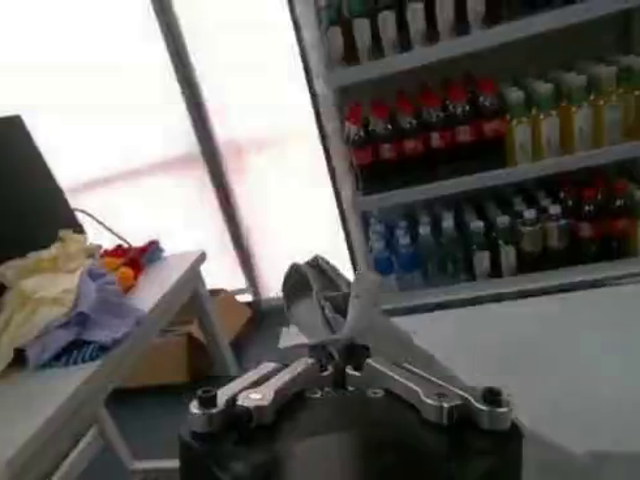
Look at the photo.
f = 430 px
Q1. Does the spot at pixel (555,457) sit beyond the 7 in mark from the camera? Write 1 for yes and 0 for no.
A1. 1

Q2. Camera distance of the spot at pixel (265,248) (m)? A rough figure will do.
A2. Roughly 2.15 m from the viewpoint.

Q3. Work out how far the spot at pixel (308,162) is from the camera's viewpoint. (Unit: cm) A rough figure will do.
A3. Approximately 194 cm.

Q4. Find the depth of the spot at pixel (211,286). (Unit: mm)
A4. About 2308 mm.

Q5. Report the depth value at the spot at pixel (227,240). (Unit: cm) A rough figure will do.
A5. I'd say 218 cm.

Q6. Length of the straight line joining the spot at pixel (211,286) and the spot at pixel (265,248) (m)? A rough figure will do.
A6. Close to 0.41 m.

